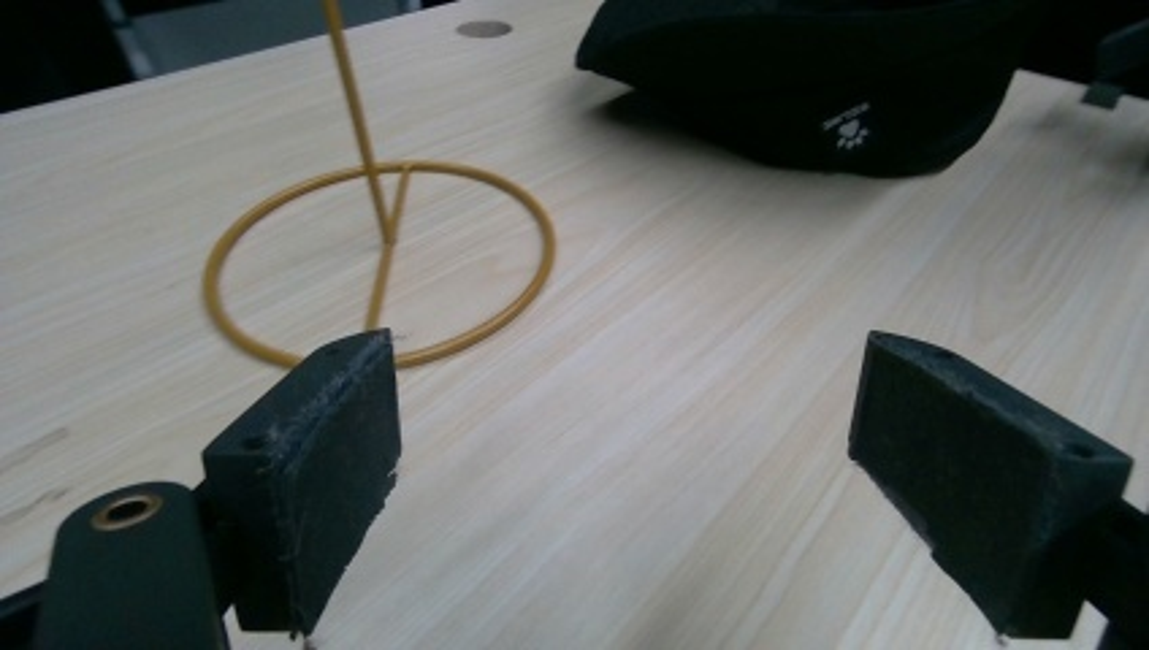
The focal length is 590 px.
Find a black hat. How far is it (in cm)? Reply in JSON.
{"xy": [854, 88], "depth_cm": 31.1}
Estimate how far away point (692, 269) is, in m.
0.285
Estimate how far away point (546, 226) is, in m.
0.306
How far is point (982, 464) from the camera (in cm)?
7.3
